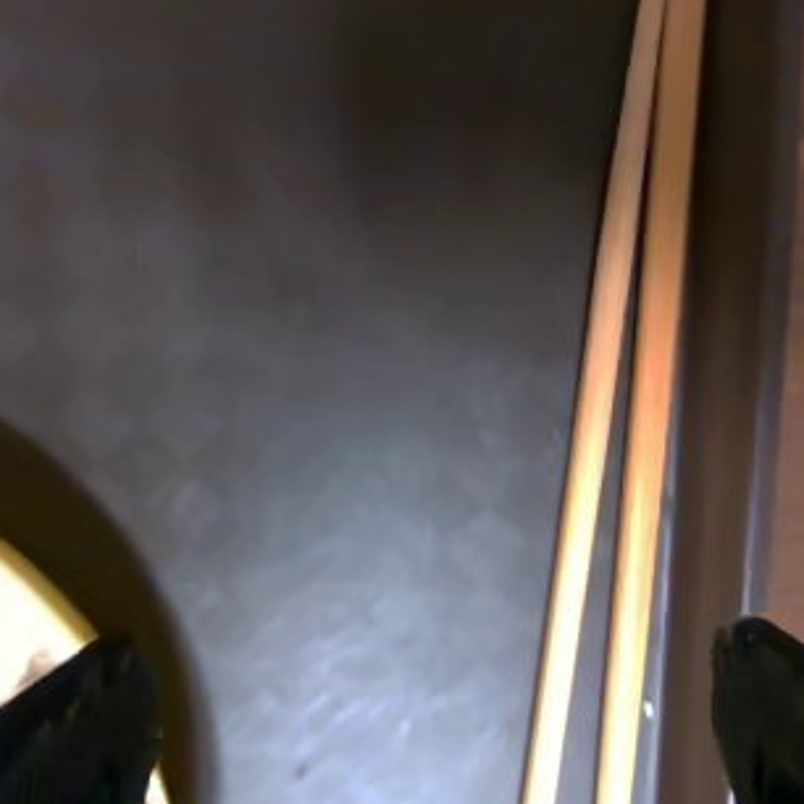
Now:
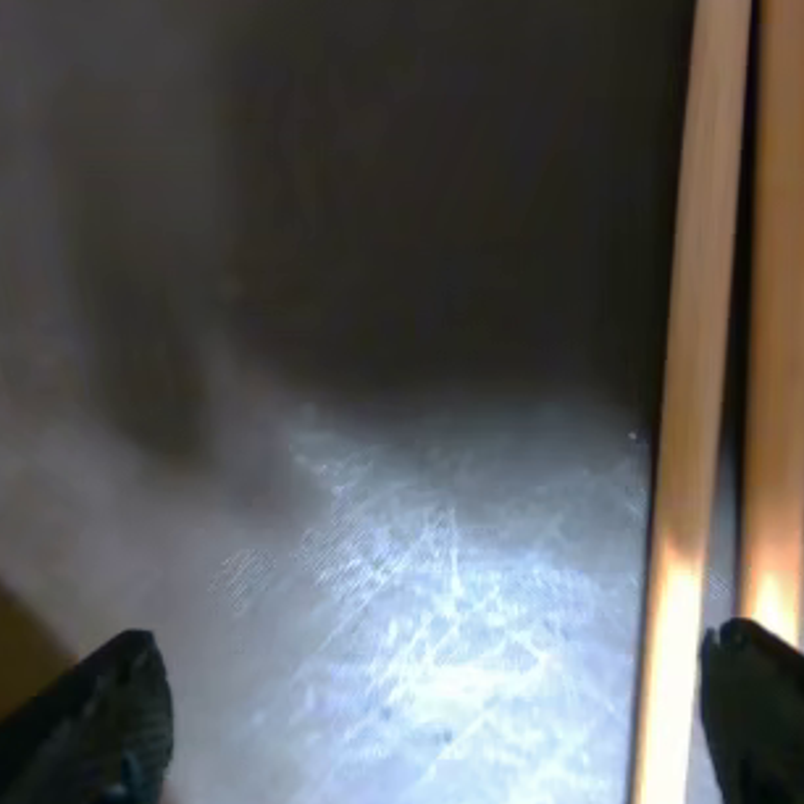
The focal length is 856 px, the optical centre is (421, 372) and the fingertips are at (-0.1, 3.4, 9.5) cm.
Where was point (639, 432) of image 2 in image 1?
[560, 428]
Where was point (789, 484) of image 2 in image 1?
[653, 478]
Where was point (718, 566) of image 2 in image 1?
[603, 532]
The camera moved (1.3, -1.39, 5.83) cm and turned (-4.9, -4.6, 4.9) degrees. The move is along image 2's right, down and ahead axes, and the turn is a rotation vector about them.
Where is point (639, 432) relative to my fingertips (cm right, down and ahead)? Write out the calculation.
Match in image 1: (560, 428)
Lens distortion: small
Corrected for the turn = (560, 428) rotated by (4.9, 4.6, -4.9) degrees = (633, 340)
Parallax in y = 340 - 432 = -92 px
Pixels from centre = 340 - 372 = -32 px
Depth = (focal length * move down - pixels from centre * move ahead) / parallax = (856 * (-1.39) - (-32) * 5.83) / (-92) = (-1189.84 - (-186.56)) / (-92) = -1003.28 / (-92) = 10.9 cm
Right of the camera = (x - centre x) * depth / focal length = (639 - 421) * 10.9 / 856 = 2.8 cm
Down from the camera = (y - centre y) * depth / focal length = (432 - 372) * 10.9 / 856 = 0.8 cm
From the fingertips = (right, down, depth) - fingertips = (2.8, 0.8, 10.9) - (-0.1, 3.4, 9.5) = (2.9, -2.6, 1.4) cm
Between the fingers? no
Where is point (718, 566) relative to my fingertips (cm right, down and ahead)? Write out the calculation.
Match in image 1: (603, 532)
Lens distortion: small
Corrected for the turn = (603, 532) rotated by (4.9, 4.6, -4.9) degrees = (684, 441)
Parallax in y = 441 - 566 = -125 px
Pixels from centre = 441 - 372 = 69 px
Depth = (focal length * move down - pixels from centre * move ahead) / parallax = (856 * (-1.39) - 69 * 5.83) / (-125) = (-1189.84 - 402.27) / (-125) = -1592.11 / (-125) = 12.7 cm
Right of the camera = (x - centre x) * depth / focal length = (718 - 421) * 12.7 / 856 = 4.4 cm
Down from the camera = (y - centre y) * depth / focal length = (566 - 372) * 12.7 / 856 = 2.9 cm
From the fingertips = (right, down, depth) - fingertips = (4.4, 2.9, 12.7) - (-0.1, 3.4, 9.5) = (4.5, -0.5, 3.2) cm
Between the fingers? no
